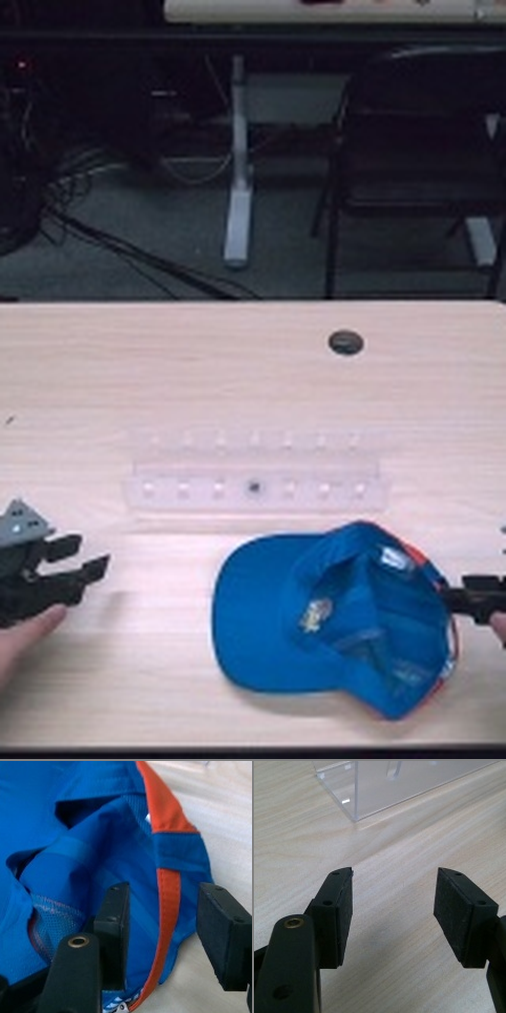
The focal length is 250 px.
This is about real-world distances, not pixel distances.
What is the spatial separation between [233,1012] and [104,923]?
0.392 ft

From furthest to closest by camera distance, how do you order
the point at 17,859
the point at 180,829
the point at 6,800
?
the point at 6,800
the point at 17,859
the point at 180,829

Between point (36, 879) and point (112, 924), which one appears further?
point (36, 879)

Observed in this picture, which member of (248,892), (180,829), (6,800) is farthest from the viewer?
(6,800)

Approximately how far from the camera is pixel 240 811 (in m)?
0.177

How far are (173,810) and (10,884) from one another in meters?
0.164

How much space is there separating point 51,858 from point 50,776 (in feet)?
0.301

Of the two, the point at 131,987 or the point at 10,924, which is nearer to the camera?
the point at 131,987

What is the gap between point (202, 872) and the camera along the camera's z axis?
0.142 metres

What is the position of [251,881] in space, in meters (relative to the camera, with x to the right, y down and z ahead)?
(0.084, -0.004, 0.161)

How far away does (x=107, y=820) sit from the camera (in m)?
0.180

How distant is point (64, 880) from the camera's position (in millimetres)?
169

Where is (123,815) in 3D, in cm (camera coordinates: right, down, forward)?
(-0.1, -5.2, 18.1)

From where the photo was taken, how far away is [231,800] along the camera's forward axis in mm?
181

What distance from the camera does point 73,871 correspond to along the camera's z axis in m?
0.171

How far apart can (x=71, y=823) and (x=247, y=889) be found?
0.478ft

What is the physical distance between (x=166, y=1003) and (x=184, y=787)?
0.537 feet

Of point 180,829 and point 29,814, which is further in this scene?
point 29,814

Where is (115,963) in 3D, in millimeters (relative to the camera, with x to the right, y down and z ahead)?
(-3, 23, 76)

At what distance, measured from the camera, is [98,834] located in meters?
0.178

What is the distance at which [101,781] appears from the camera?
0.592ft

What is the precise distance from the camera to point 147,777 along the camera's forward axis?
128mm
